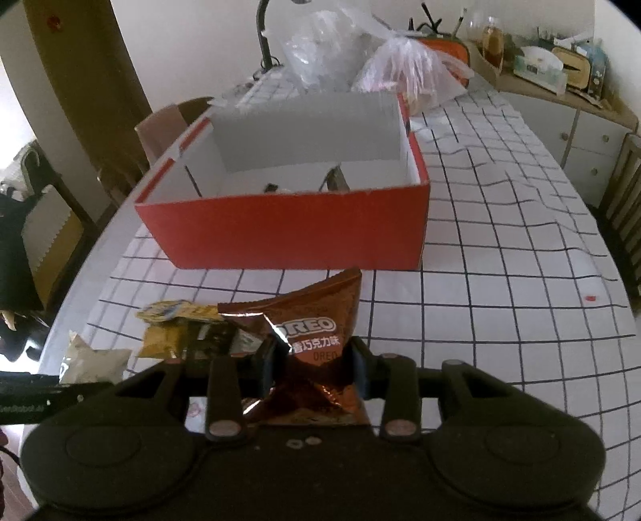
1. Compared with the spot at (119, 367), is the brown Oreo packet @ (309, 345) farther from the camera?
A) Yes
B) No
B)
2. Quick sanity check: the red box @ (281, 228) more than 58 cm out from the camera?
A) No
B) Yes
A)
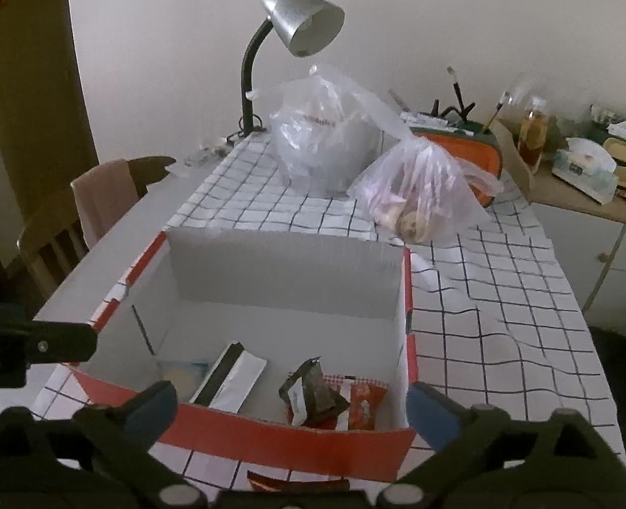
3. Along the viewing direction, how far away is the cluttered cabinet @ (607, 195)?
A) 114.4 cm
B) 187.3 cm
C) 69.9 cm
C)
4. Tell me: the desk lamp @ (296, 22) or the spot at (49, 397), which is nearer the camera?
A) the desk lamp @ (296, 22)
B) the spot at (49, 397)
B)
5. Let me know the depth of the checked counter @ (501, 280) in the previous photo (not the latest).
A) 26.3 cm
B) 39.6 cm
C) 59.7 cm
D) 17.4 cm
A)
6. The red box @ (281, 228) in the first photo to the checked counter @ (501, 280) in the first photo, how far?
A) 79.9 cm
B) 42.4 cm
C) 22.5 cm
C)
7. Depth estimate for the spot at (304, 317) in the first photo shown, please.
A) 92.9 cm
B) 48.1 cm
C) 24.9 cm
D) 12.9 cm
D)
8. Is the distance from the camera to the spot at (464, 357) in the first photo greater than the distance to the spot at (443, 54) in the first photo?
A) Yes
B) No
B)
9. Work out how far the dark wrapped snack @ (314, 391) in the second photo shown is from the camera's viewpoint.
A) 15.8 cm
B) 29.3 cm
B)
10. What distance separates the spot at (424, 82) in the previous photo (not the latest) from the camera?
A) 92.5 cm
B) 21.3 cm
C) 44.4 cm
C)
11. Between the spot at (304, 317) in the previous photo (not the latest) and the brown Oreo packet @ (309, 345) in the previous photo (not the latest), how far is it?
1.4 cm
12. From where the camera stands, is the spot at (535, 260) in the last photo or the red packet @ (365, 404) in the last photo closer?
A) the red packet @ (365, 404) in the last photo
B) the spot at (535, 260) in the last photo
A)
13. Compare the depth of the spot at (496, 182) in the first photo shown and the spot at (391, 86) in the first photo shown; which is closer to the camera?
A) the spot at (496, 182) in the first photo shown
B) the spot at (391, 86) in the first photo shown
A)
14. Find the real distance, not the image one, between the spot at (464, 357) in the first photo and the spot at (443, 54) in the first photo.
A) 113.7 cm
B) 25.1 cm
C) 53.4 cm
C)
